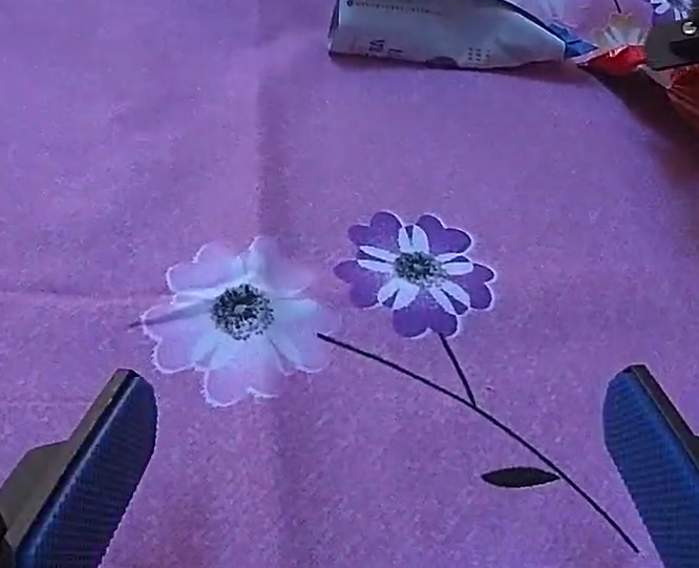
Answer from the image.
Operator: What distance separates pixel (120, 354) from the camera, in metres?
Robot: 0.161
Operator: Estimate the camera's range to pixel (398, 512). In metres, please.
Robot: 0.147
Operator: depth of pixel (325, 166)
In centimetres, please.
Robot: 21.7
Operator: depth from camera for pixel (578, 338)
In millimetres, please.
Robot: 188
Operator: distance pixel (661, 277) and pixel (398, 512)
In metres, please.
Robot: 0.129
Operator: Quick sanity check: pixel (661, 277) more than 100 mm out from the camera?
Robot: Yes.
